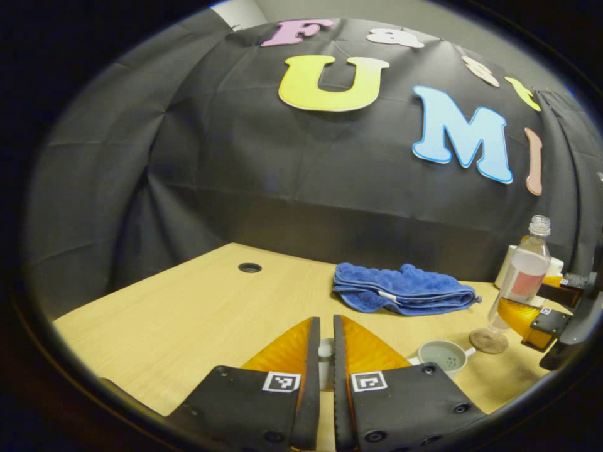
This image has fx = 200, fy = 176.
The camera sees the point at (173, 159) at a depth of 23 in.
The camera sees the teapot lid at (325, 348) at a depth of 4 in.
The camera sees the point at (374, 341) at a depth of 4 in.
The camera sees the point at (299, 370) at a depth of 3 in.
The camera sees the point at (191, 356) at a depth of 7 in.
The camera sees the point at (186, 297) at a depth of 12 in.
